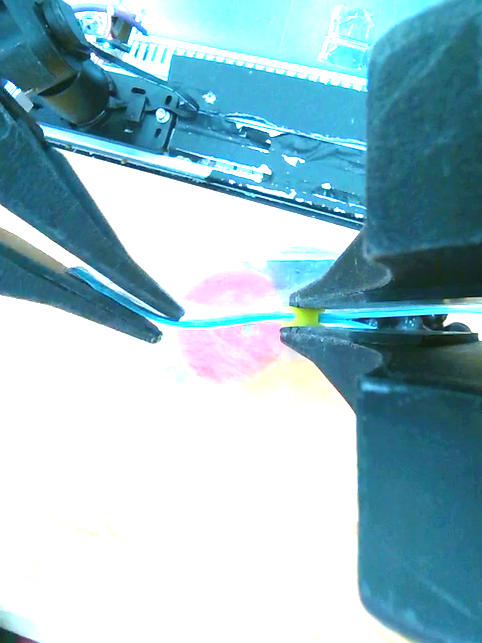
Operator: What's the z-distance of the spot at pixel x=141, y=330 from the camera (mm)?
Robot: 129 mm
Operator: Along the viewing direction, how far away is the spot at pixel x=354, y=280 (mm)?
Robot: 83 mm
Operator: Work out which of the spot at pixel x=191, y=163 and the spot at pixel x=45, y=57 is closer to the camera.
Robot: The spot at pixel x=45, y=57
